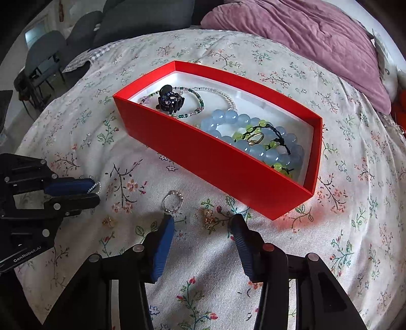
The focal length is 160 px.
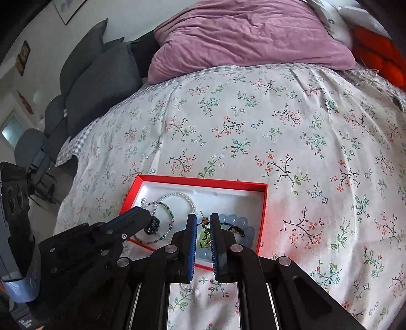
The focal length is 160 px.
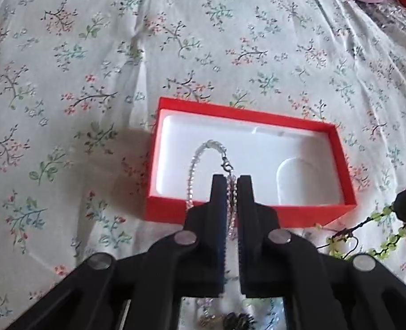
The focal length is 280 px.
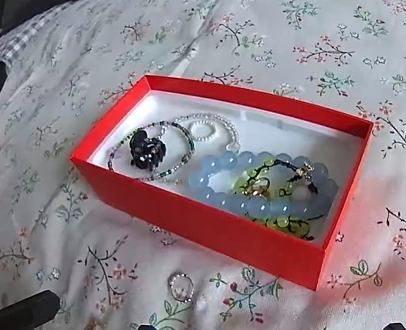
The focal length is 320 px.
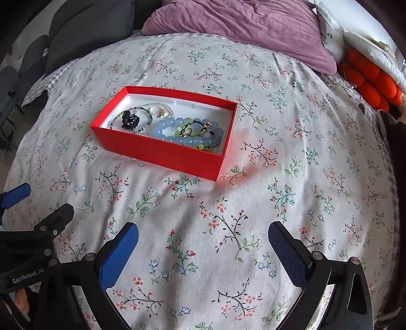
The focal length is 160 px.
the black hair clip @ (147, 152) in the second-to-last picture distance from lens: 205 millimeters
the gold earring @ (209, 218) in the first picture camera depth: 121 millimeters
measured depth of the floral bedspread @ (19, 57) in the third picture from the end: 270 millimeters
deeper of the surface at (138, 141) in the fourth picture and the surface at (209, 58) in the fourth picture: the surface at (209, 58) in the fourth picture
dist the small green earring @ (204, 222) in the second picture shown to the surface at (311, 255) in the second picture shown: 133 millimeters
